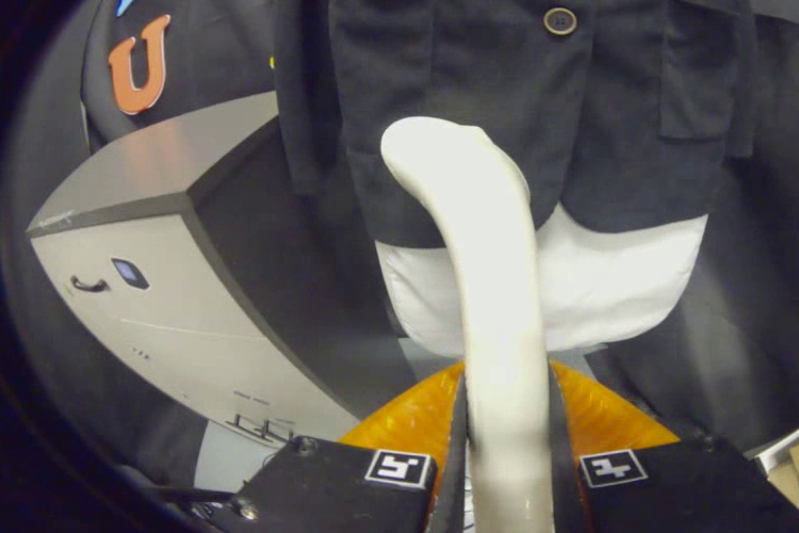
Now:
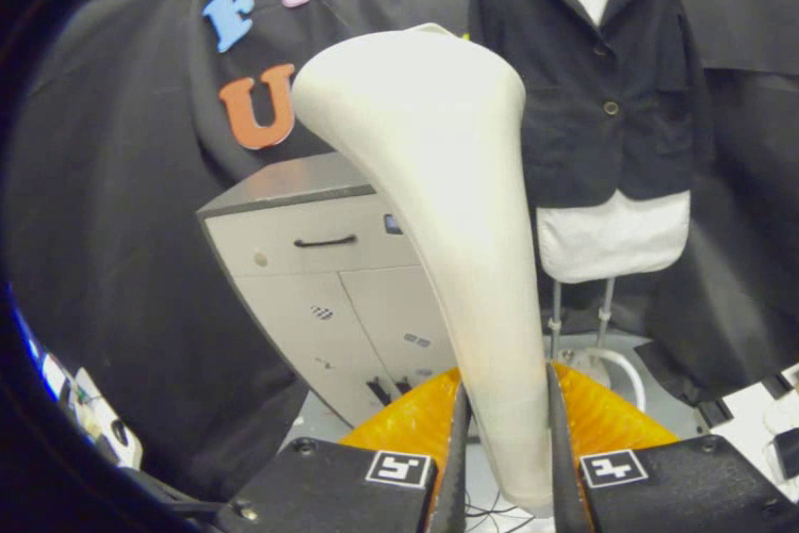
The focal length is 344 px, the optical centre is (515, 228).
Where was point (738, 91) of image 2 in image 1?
[765, 45]
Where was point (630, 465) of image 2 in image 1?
on the gripper
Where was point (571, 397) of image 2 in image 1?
on the gripper
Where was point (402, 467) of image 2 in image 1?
on the gripper
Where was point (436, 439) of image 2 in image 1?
on the gripper
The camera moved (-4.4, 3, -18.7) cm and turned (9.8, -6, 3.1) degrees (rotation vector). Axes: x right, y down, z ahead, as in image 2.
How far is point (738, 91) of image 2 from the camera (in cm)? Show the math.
Match in image 1: (765, 45)
Lens distortion: too large to triangulate
Depth ≈ 56.8 cm
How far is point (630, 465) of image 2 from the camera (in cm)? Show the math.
Match in image 1: it moves with the camera, so can't triangulate
Depth ≈ 5.8 cm
